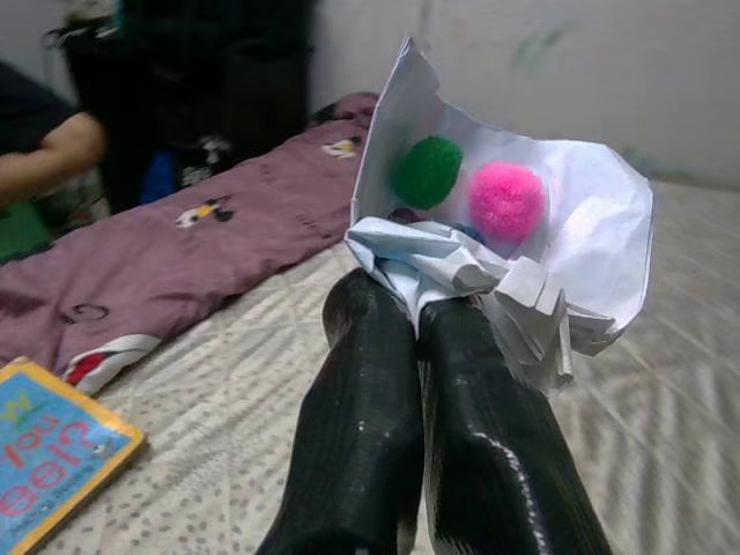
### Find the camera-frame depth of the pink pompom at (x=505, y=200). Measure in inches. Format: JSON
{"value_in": 4.9}

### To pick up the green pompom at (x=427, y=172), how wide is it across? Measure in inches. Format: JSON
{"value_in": 0.6}

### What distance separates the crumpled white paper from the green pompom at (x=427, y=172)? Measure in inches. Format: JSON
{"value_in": 1.6}

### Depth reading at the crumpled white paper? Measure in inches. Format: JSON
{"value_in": 5.1}

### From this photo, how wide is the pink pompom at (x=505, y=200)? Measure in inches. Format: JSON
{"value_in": 0.8}

